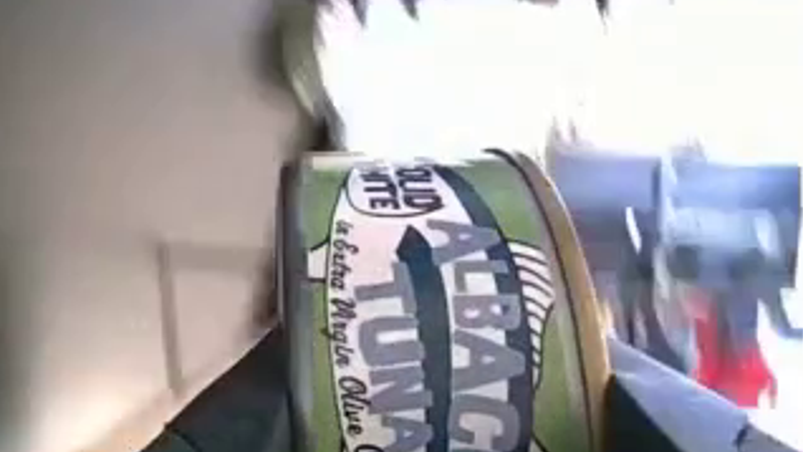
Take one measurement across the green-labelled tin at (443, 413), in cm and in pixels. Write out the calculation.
Real size ≈ 3.1 cm
Endpoints: (296, 417), (604, 409)
Apparent size = sqrt((604 - 296)^2 + (417 - 409)^2) = 308 px
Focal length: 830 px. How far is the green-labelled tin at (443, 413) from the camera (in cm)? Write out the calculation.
Distance = focal length * real size / apparent size = 830 * 3.1 / 308 = 8.4 cm
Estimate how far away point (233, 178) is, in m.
0.599
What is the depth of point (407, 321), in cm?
8.4
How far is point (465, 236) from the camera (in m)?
0.090
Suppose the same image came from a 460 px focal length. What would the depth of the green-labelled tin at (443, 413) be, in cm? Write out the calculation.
Distance = focal length * real size / apparent size = 460 * 3.1 / 308 = 4.6 cm
